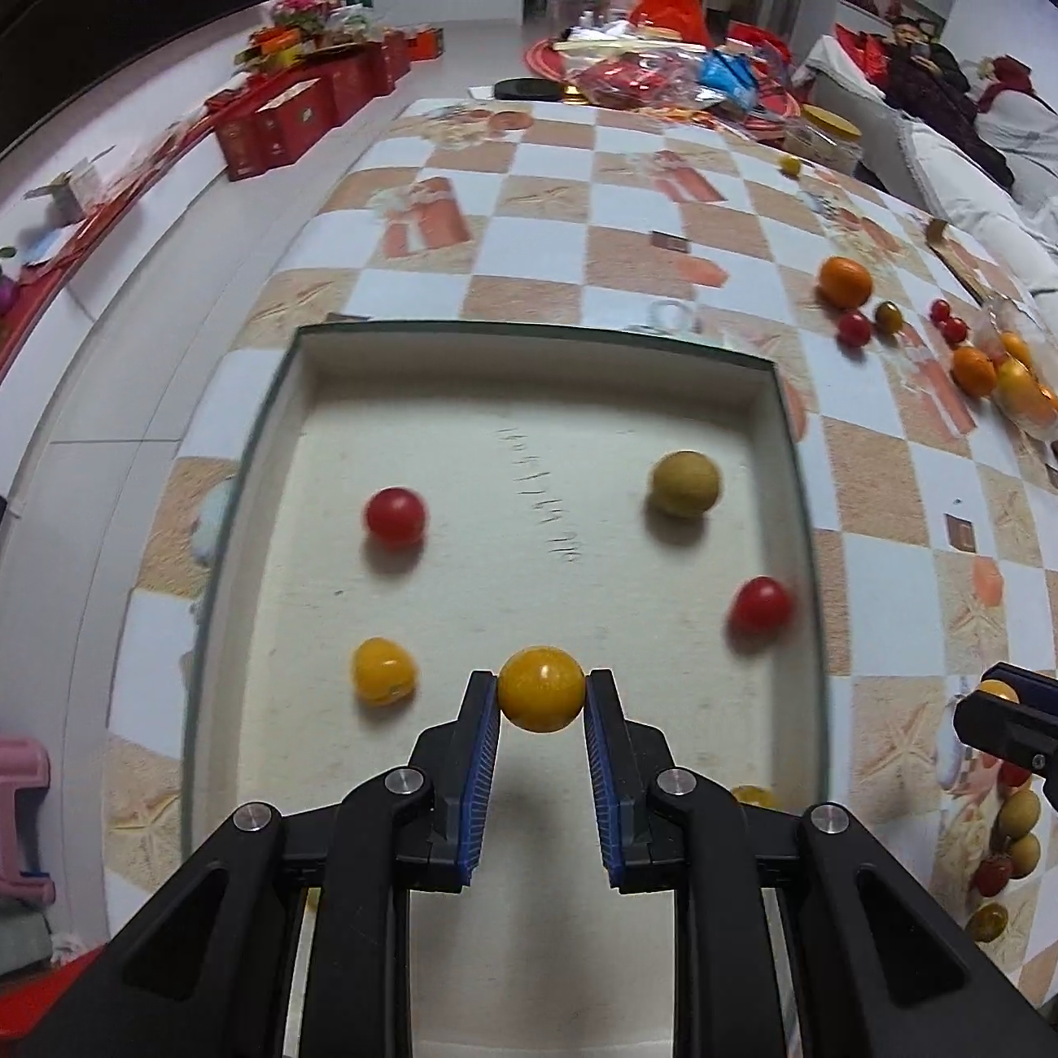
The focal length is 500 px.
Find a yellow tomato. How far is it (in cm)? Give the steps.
Pixel: (539, 684)
Opposite edges: (497, 689), (584, 689)
Size in the image = 584 - 497 = 87 px
True size ≈ 2.0 cm
Depth = focal length * true size / size in the image = 500 * 2.0 / 87 = 11.5 cm
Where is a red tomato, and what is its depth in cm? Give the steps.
Pixel: (395, 512)
Opposite edges: (395, 487), (395, 548)
Size in the image = 548 - 487 = 61 px
True size ≈ 2.1 cm
Depth = focal length * true size / size in the image = 500 * 2.1 / 61 = 17.2 cm
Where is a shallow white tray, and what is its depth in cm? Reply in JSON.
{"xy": [530, 439], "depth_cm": 20.3}
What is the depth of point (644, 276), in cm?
25.2
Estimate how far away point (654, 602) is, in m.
0.18
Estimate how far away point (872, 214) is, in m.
0.32
